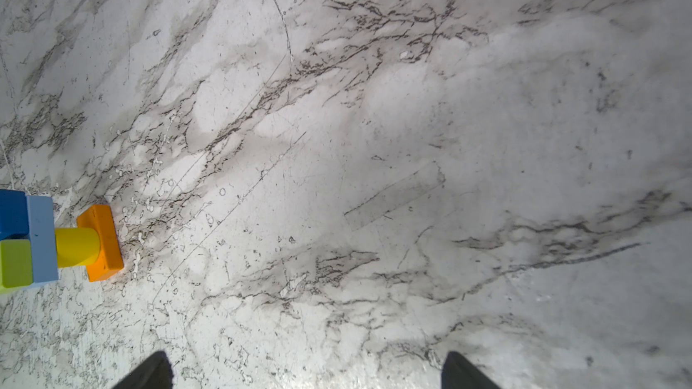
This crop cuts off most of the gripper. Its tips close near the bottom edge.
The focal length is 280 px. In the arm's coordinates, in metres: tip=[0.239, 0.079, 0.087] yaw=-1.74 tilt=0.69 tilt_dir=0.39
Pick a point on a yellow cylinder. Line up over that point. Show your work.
Yellow cylinder: at (76, 241)
Where the gripper would land: (357, 314)
Gap right in the picture ≈ -0.217 m
Gap up in the picture ≈ 0.041 m
Picture right, in the arm's axes = (cos(yaw), sin(yaw)) = (cos(-1.74), sin(-1.74)) = (-0.168, -0.986)
Picture up, in the arm's axes = (-sin(yaw), cos(yaw)) = (0.986, -0.168)
Move = gap right * picture right + gap up * picture up = -0.217 * (-0.168, -0.986) + 0.041 * (0.986, -0.168) = (0.077, 0.207) m
Target = tip + move = (0.239, 0.079) + (0.077, 0.207) = (0.316, 0.286) m
Length of the move = sqrt(0.077^2 + 0.207^2) = 0.221 m
Already lined up (within 0.02 m)? 0.221 >= 0.02, so no
